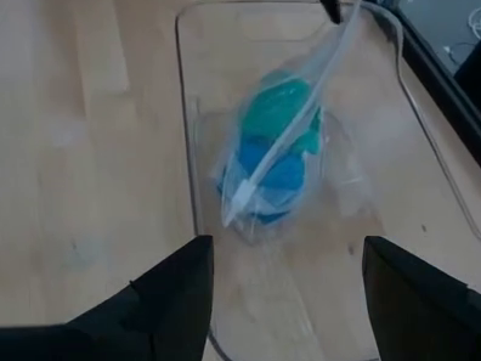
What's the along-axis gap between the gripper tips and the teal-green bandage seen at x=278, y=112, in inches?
7.3 inches
